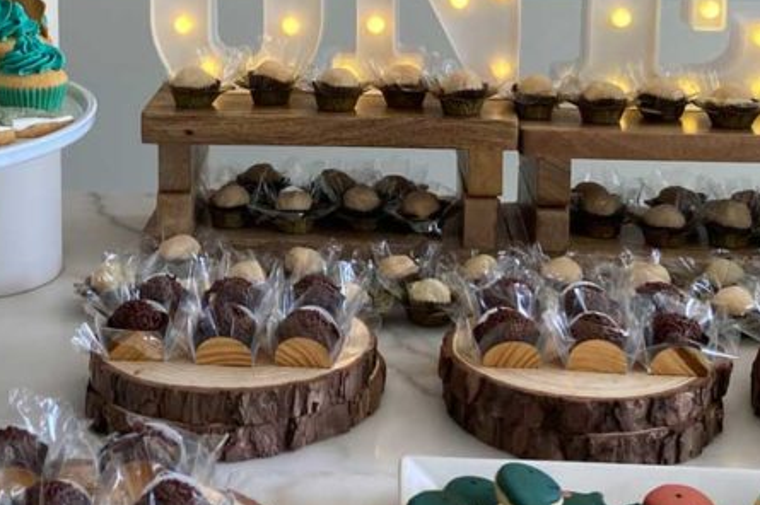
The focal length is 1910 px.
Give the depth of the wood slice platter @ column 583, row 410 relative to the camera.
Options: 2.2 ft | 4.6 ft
4.6 ft
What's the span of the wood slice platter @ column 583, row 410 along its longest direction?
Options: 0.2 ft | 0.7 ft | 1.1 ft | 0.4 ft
0.7 ft
